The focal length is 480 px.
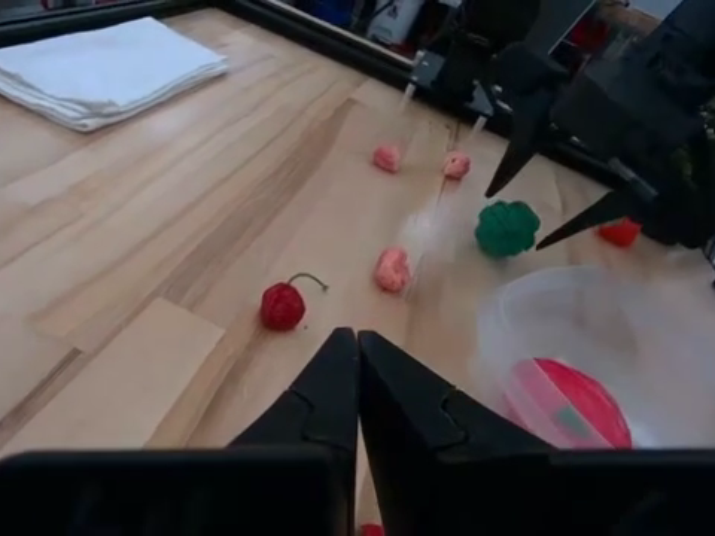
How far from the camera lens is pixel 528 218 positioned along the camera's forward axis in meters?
0.415

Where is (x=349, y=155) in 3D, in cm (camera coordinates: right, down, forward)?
(-0.9, -11.1, 47.8)

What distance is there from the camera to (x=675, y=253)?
0.612 m

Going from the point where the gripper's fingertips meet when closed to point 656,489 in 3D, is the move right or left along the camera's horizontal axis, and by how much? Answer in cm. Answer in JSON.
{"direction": "right", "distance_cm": 2.2}

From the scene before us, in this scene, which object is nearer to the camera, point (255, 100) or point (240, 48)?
point (255, 100)

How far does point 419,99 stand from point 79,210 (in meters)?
0.536

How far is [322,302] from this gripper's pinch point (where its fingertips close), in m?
0.195

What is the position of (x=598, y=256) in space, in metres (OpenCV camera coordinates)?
(0.246, -0.011, 0.519)

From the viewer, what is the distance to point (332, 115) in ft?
1.783

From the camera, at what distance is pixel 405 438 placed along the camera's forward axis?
0.233ft

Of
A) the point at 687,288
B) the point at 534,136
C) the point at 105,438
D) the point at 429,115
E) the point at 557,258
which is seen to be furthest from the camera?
the point at 429,115

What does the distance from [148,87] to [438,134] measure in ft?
1.169

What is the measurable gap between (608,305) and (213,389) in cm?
35.8

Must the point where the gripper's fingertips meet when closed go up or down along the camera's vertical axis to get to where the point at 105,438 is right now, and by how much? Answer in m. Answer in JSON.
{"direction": "down", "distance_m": 0.051}

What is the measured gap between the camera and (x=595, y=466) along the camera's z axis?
36mm

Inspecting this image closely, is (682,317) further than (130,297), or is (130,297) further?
(682,317)

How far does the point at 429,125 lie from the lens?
0.636m

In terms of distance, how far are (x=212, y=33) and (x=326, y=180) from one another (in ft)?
1.090

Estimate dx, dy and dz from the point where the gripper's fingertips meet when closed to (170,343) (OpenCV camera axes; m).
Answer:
(-0.095, 0.018, 0.127)

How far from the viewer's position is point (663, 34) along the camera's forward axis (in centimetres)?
31.6

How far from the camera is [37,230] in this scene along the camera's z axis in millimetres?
256

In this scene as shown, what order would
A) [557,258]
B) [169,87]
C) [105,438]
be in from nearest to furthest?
[105,438], [169,87], [557,258]

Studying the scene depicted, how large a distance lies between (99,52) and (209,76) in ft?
0.351

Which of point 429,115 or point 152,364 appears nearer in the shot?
point 152,364

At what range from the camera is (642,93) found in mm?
313

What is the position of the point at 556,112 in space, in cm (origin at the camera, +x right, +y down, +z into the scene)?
(12.2, -9.7, 31.1)

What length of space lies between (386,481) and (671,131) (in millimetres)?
316
